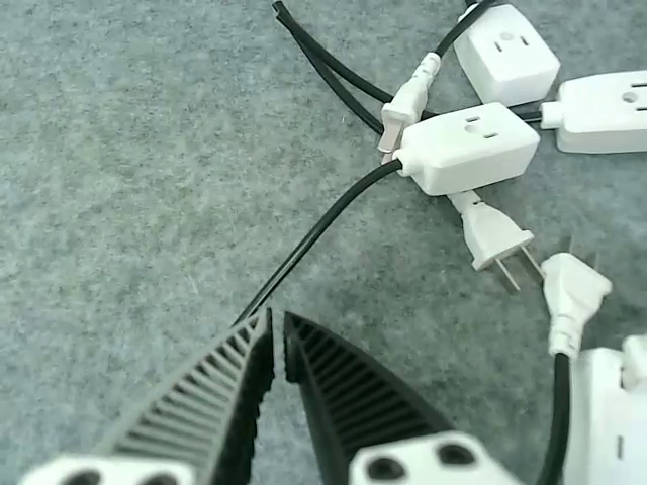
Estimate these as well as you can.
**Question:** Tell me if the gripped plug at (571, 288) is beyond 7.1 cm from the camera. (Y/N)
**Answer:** Y

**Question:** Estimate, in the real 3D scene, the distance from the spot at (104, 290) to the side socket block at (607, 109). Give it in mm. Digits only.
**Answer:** 222

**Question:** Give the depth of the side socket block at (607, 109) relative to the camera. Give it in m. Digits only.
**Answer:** 0.19

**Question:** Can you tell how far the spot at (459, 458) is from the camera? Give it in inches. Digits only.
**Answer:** 3

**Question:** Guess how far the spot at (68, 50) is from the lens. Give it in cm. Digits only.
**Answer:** 24

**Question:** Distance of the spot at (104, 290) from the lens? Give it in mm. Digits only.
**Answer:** 191

